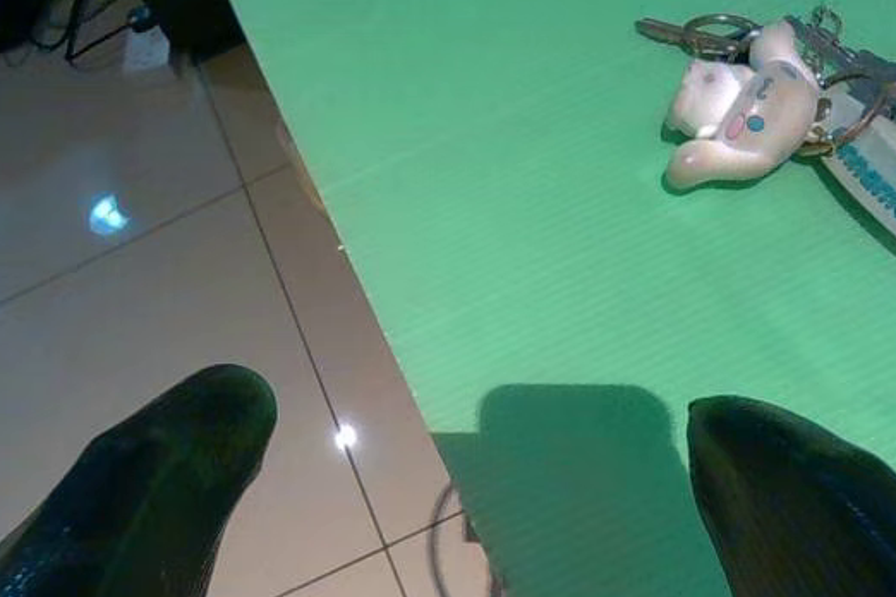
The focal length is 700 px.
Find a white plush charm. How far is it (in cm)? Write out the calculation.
Pixel: (747, 115)
Endpoints: (710, 62), (763, 174)
Apparent span = √((763 - 710)² + (174 - 62)²) = 124 px
Actual span ≈ 3.1 cm
Distance = focal length × actual span / apparent span = 700 × 3.1 / 124 = 17.5 cm
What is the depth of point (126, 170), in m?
0.941
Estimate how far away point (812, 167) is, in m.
0.183
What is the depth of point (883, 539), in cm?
6.3
